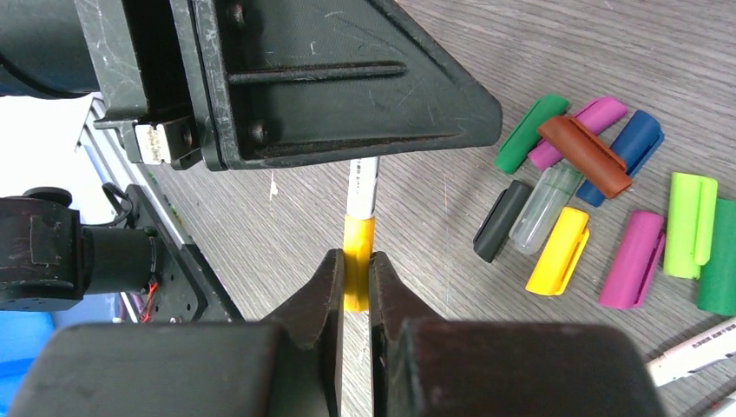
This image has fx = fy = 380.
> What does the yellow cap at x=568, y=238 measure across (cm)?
1.5 centimetres
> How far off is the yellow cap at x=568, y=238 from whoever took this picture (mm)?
163 millimetres
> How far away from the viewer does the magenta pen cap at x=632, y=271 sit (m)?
0.149 metres
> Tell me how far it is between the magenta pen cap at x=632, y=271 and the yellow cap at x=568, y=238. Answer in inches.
1.0 inches
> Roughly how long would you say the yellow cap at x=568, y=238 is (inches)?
1.6 inches
